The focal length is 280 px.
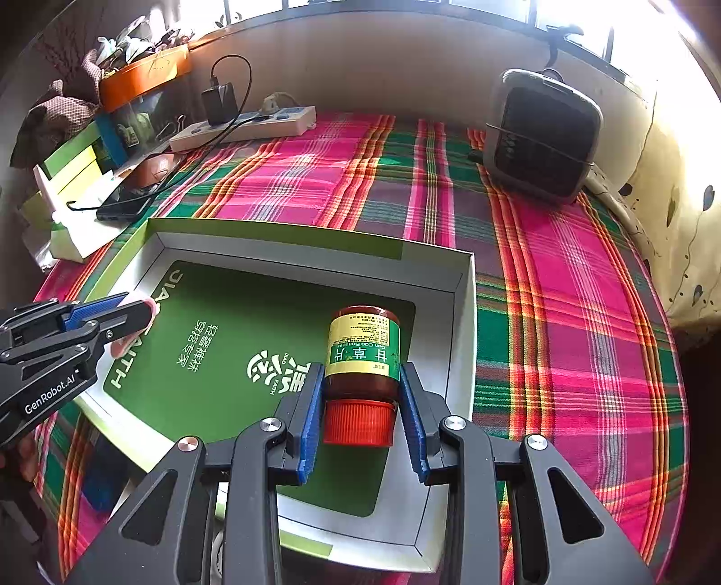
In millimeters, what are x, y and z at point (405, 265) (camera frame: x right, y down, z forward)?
(26, -21, 152)

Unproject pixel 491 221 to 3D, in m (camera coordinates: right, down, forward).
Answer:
(0.114, -0.070, 0.212)

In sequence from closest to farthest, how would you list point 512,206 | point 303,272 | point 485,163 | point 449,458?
point 449,458, point 303,272, point 512,206, point 485,163

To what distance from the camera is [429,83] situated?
12.93 inches

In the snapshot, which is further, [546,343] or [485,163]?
[485,163]

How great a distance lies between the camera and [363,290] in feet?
0.54

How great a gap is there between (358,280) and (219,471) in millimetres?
128

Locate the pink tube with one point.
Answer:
[120, 346]

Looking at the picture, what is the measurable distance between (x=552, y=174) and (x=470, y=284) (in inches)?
7.81

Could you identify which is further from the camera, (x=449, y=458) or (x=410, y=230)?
(x=410, y=230)

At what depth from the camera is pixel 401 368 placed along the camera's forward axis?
11.3cm

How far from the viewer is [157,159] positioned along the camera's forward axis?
28.7 cm

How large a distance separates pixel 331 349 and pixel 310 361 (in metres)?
0.03

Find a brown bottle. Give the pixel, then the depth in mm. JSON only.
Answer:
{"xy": [363, 356], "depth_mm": 104}

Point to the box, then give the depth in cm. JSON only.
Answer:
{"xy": [464, 315], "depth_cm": 12.9}

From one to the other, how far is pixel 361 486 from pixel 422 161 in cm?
29.7

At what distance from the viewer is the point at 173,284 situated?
173 millimetres

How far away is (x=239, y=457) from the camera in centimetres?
6.1

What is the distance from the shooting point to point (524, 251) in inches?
7.48

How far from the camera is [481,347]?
0.477 feet
